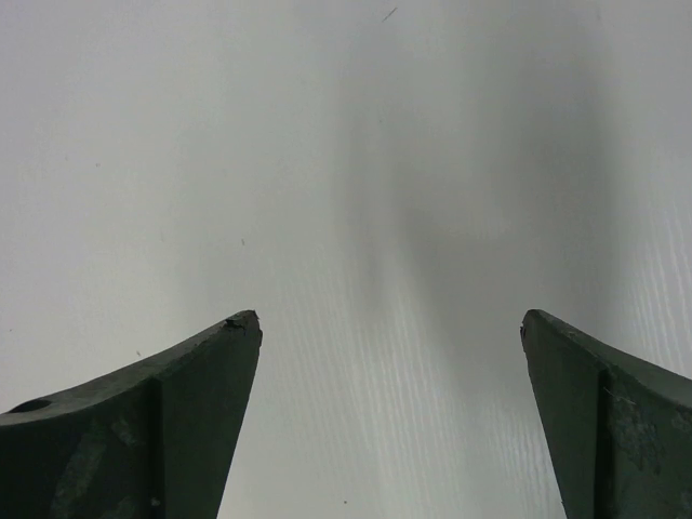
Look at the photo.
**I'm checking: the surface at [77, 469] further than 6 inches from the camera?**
No.

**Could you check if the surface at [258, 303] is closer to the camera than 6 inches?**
No.

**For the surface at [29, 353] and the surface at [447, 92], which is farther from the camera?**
The surface at [29, 353].

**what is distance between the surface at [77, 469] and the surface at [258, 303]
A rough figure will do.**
9 inches.

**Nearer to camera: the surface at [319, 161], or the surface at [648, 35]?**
The surface at [648, 35].

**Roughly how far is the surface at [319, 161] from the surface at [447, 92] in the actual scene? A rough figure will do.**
3 inches.

